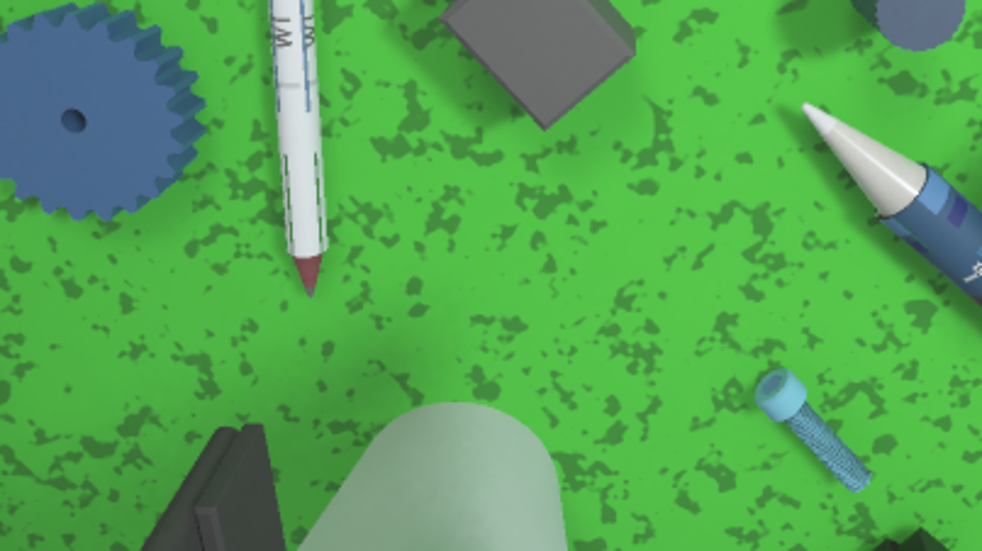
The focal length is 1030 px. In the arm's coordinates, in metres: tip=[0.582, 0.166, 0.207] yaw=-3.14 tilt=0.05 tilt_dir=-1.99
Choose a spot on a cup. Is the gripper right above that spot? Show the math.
Cup: pixel (430, 535)
Where the gripper would land: (642, 118)
Offset right in the picture ≈ -0.048 m
Offset up in the picture ≈ -0.070 m
Picture right, in the arm's axes = (cos(yaw), sin(yaw)) = (cos(-3.14), sin(-3.14)) = (-1.000, -0.002)
Picture up, in the arm's axes = (-sin(yaw), cos(yaw)) = (0.002, -1.000)
Move = offset right × picture right + offset up × picture up = -0.048 × (-1.000, -0.002) + (-0.070) × (0.002, -1.000) = (0.048, 0.070) m
Goal = tip + move = (0.582, 0.166) + (0.048, 0.070) = (0.630, 0.236) m
Length of the move = √(0.048² + 0.070²) = 0.085 m
Lined up (within 0.02 m)? 0.085 ≥ 0.02, so no
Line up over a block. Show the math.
Block: pixel (542, 28)
Where the gripper would land: (642, 118)
Offset right in the picture ≈ -0.021 m
Offset up in the picture ≈ 0.029 m
Picture right, in the arm's axes = (cos(yaw), sin(yaw)) = (cos(-3.14), sin(-3.14)) = (-1.000, -0.002)
Picture up, in the arm's axes = (-sin(yaw), cos(yaw)) = (0.002, -1.000)
Move = offset right × picture right + offset up × picture up = -0.021 × (-1.000, -0.002) + 0.029 × (0.002, -1.000) = (0.021, -0.029) m
Goal = tip + move = (0.582, 0.166) + (0.021, -0.029) = (0.603, 0.137) m
Length of the move = √(0.021² + (-0.029)²) = 0.036 m
Lined up before moving (within 0.02 m)? 0.036 ≥ 0.02, so no
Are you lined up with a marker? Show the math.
Marker: pixel (963, 245)
Where the gripper would land: (642, 118)
Offset right in the picture ≈ 0.075 m
Offset up in the picture ≈ -0.028 m
Picture right, in the arm's axes = (cos(yaw), sin(yaw)) = (cos(-3.14), sin(-3.14)) = (-1.000, -0.002)
Picture up, in the arm's axes = (-sin(yaw), cos(yaw)) = (0.002, -1.000)
Move = offset right × picture right + offset up × picture up = 0.075 × (-1.000, -0.002) + (-0.028) × (0.002, -1.000) = (-0.075, 0.028) m
Goal = tip + move = (0.582, 0.166) + (-0.075, 0.028) = (0.507, 0.194) m
Length of the move = √((-0.075)² + 0.028²) = 0.080 m
Lined up (within 0.02 m)? 0.080 ≥ 0.02, so no
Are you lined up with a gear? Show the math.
Gear: pixel (84, 110)
Where the gripper would land: (642, 118)
Offset right in the picture ≈ -0.130 m
Offset up in the picture ≈ 0.010 m
Picture right, in the arm's axes = (cos(yaw), sin(yaw)) = (cos(-3.14), sin(-3.14)) = (-1.000, -0.002)
Picture up, in the arm's axes = (-sin(yaw), cos(yaw)) = (0.002, -1.000)
Move = offset right × picture right + offset up × picture up = -0.130 × (-1.000, -0.002) + 0.010 × (0.002, -1.000) = (0.130, -0.010) m
Goal = tip + move = (0.582, 0.166) + (0.130, -0.010) = (0.712, 0.156) m
Length of the move = √(0.130² + (-0.010)²) = 0.130 m
Lined up (within 0.02 m)? 0.130 ≥ 0.02, so no
